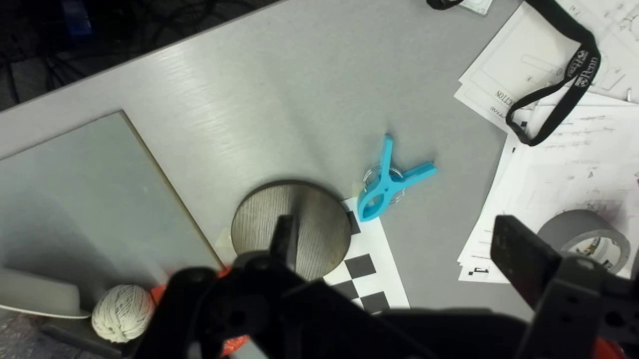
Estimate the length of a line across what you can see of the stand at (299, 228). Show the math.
Real size: about 16.3 cm
Endpoints: (238, 206), (349, 246)
Size in pixels = sqrt((349 - 238)^2 + (246 - 206)^2) = 118 px
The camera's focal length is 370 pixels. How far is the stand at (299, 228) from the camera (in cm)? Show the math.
Distance = focal length * real size / size in pixels = 370 * 16.3 / 118 = 51.1 cm
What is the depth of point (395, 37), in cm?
40.6
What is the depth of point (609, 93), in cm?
44.1
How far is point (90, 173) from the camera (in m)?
0.48
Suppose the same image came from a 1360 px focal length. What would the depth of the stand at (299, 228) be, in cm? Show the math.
Distance = focal length * real size / size in pixels = 1360 * 16.3 / 118 = 187.9 cm
